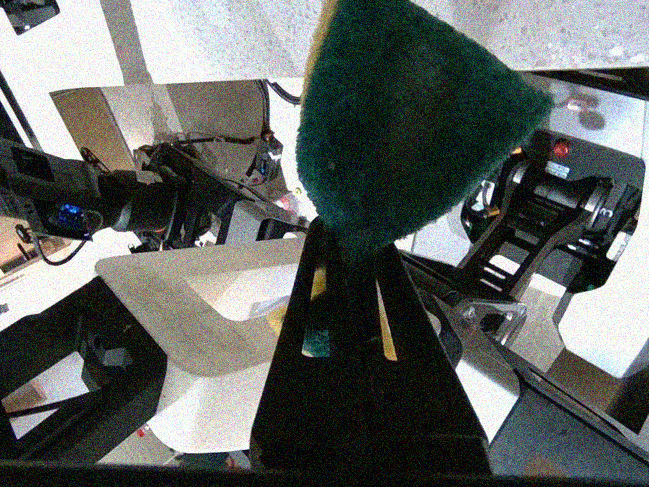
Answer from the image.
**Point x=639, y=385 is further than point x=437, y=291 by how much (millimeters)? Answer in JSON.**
{"value_mm": 473}

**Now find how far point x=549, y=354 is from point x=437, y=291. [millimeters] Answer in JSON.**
{"value_mm": 752}

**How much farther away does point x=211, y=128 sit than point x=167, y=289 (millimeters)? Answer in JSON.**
{"value_mm": 1965}

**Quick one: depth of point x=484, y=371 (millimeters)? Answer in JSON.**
{"value_mm": 349}

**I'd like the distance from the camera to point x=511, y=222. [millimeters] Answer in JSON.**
{"value_mm": 944}

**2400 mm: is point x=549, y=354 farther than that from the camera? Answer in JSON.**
{"value": false}

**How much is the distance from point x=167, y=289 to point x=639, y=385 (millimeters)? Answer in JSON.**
{"value_mm": 1097}

